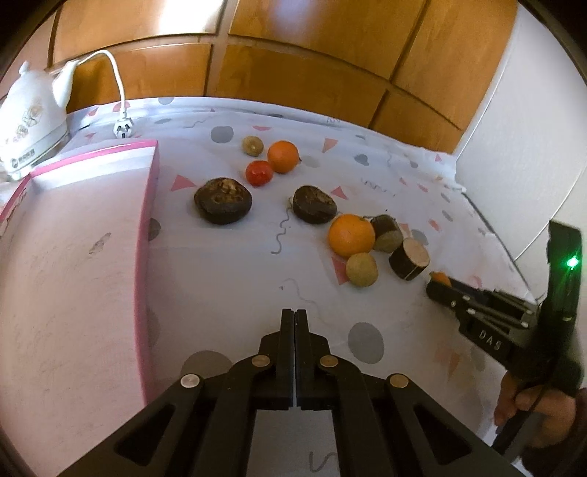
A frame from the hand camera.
Prompt: Quick one: depth of the large orange at column 351, row 234?
a) 11.8 cm b) 38.5 cm c) 17.5 cm d) 25.9 cm
Response: c

Prompt: I want to know how far the small brown fruit at column 361, row 272 is from the large orange at column 351, row 234.
a) 3.3 cm b) 6.6 cm
Response: a

Prompt: Teleop here, how wide is the small brown fruit at column 361, row 272 so I can set the jaws?
a) 9.0 cm b) 2.4 cm c) 17.4 cm d) 4.6 cm
Response: b

Prompt: Estimate the camera's range to the small brown fruit at column 361, row 272.
a) 16.2 cm b) 9.1 cm
Response: a

